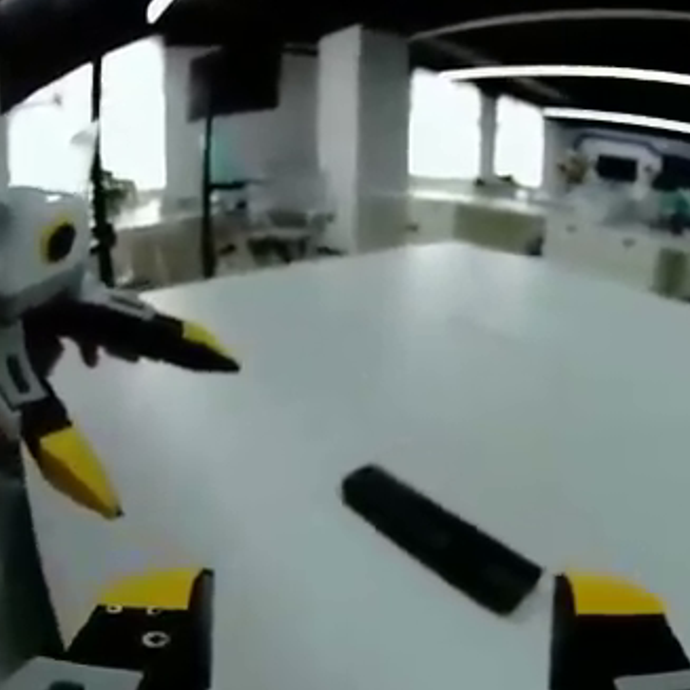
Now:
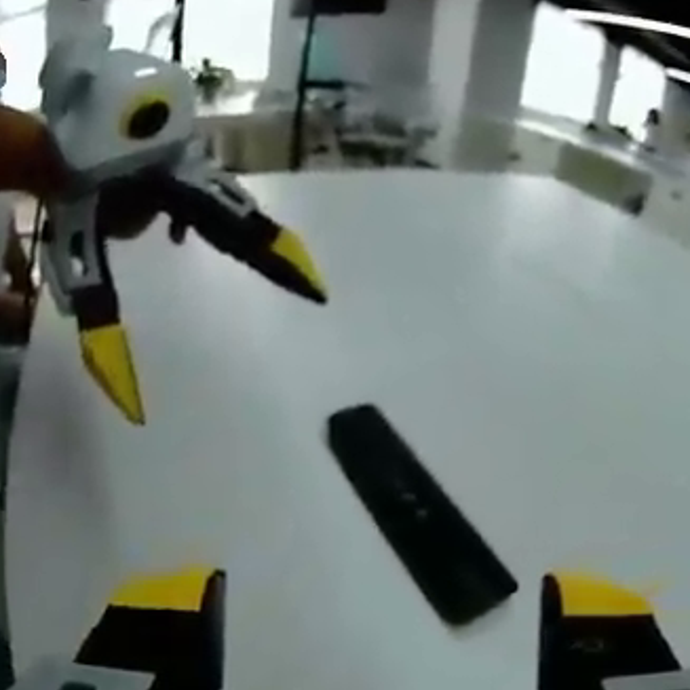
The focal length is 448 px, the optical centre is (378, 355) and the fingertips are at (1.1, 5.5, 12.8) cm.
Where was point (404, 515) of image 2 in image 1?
[428, 543]
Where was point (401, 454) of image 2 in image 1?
[413, 497]
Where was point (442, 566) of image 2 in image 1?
[472, 573]
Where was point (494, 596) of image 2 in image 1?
[525, 585]
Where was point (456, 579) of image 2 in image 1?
[487, 579]
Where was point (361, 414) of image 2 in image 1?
[368, 474]
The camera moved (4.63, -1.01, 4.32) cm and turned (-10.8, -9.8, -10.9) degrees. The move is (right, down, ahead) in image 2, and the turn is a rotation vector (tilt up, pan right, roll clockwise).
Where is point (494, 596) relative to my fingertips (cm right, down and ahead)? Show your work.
Same point in image 1: (525, 585)
Lens distortion: too large to triangulate
Depth by eye ≈ 18.8 cm
Right of the camera ≈ 5.6 cm
Down from the camera ≈ 11.6 cm
Offset = (right, down, depth) − fingertips = (5.6, 11.6, 18.8) − (1.1, 5.5, 12.8) = (4.5, 6.1, 6.0) cm
If I closed now, would that point be between the fingertips? no
